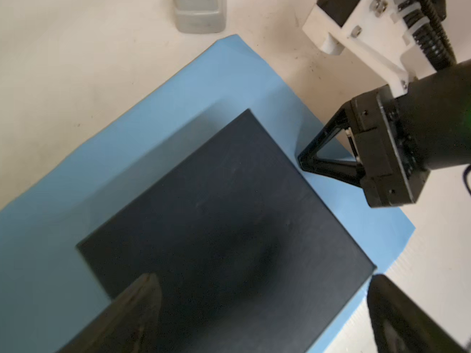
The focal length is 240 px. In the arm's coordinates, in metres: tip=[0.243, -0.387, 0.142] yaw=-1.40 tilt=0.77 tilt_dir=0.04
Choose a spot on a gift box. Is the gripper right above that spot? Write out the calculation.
Gift box: pixel (226, 235)
Spot straight below the gripper: (251, 270)
Gap right in the image ≈ -0.015 m
Gap up in the image ≈ 0.019 m
Image right, in the arm's axes = (cos(yaw), sin(yaw)) = (cos(-1.40), sin(-1.40)) = (0.170, -0.985)
Image up, in the arm's axes = (-sin(yaw), cos(yaw)) = (0.985, 0.170)
Move = gap right × image right + gap up × image up = -0.015 × (0.170, -0.985) + 0.019 × (0.985, 0.170) = (0.016, 0.018) m
Target = tip + move = (0.243, -0.387) + (0.016, 0.018) = (0.259, -0.369) m
Distance to move = √(0.016² + 0.018²) = 0.024 m
Lined up (within 0.02 m)? 0.024 ≥ 0.02, so no
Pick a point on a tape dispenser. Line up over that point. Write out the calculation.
Tape dispenser: pixel (198, 12)
Spot straight below the gripper: (251, 270)
Gap right in the image ≈ -0.051 m
Gap up in the image ≈ 0.216 m
Image right, in the arm's axes = (cos(yaw), sin(yaw)) = (cos(-1.40), sin(-1.40)) = (0.170, -0.985)
Image up, in the arm's axes = (-sin(yaw), cos(yaw)) = (0.985, 0.170)
Move = gap right × image right + gap up × image up = -0.051 × (0.170, -0.985) + 0.216 × (0.985, 0.170) = (0.204, 0.087) m
Target = tip + move = (0.243, -0.387) + (0.204, 0.087) = (0.447, -0.300) m
Distance to move = √(0.204² + 0.087²) = 0.222 m
Lined up before moving (within 0.02 m)? 0.222 ≥ 0.02, so no
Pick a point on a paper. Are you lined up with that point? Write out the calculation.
Paper: pixel (33, 235)
Spot straight below the gripper: (251, 270)
Gap right in the image ≈ -0.176 m
Gap up in the image ≈ 0.018 m
Image right, in the arm's axes = (cos(yaw), sin(yaw)) = (cos(-1.40), sin(-1.40)) = (0.170, -0.985)
Image up, in the arm's axes = (-sin(yaw), cos(yaw)) = (0.985, 0.170)
Move = gap right × image right + gap up × image up = -0.176 × (0.170, -0.985) + 0.018 × (0.985, 0.170) = (-0.012, 0.176) m
Target = tip + move = (0.243, -0.387) + (-0.012, 0.176) = (0.231, -0.211) m
Distance to move = √((-0.012)² + 0.176²) = 0.176 m
Lined up (within 0.02 m)? 0.176 ≥ 0.02, so no
